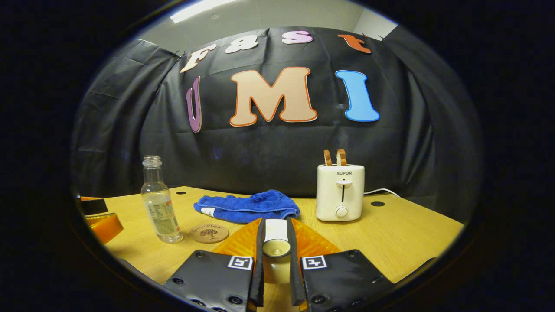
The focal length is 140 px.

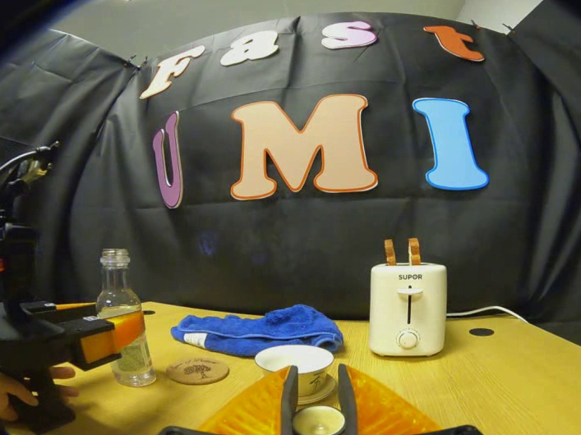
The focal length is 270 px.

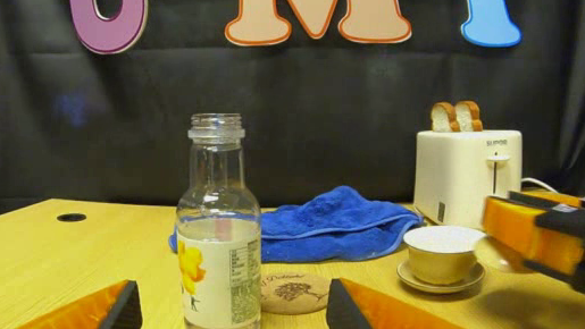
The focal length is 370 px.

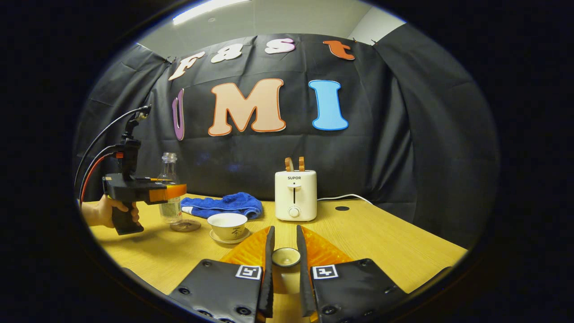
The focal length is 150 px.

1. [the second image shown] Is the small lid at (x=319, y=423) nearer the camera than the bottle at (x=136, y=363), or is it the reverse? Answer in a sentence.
Comparing the small lid at (x=319, y=423) with the bottle at (x=136, y=363), the nearer to the camera is the small lid.
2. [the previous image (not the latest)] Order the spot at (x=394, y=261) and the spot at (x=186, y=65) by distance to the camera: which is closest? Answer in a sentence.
Out of the spot at (x=394, y=261) and the spot at (x=186, y=65), closest to the camera is the spot at (x=394, y=261).
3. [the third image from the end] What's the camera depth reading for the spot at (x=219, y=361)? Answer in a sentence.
From the lens, the spot at (x=219, y=361) is about 35.5cm away.
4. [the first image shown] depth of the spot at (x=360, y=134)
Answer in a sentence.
Measured from the camera, the spot at (x=360, y=134) is 49.5cm away.
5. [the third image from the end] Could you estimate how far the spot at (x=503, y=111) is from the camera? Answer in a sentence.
The distance between the lens and the spot at (x=503, y=111) is 51.6cm.
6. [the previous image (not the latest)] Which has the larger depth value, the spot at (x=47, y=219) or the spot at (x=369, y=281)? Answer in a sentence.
Of the spot at (x=47, y=219) and the spot at (x=369, y=281), the one with the larger depth is the spot at (x=47, y=219).
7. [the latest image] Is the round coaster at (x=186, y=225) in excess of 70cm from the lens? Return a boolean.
False
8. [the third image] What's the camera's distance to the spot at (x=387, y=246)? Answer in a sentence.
The spot at (x=387, y=246) has a depth from the camera of 44.4cm.
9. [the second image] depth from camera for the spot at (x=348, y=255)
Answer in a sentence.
Looking through the camera, the spot at (x=348, y=255) is about 62.0cm away.
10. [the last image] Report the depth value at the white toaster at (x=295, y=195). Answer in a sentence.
The z-distance from the camera to the white toaster at (x=295, y=195) is 40.3cm.
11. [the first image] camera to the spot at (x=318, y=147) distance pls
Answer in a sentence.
Relative to the camera, the spot at (x=318, y=147) sits at a depth of 54.4cm.
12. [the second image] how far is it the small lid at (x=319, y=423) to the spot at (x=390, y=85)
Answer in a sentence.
The small lid at (x=319, y=423) and the spot at (x=390, y=85) are 82.3cm apart.
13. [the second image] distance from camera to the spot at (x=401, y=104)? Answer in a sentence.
The spot at (x=401, y=104) sits 61.6cm from the camera.
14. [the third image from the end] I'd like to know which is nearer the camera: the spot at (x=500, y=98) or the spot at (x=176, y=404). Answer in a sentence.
Between the spot at (x=500, y=98) and the spot at (x=176, y=404), the one more in the foreground is the spot at (x=176, y=404).
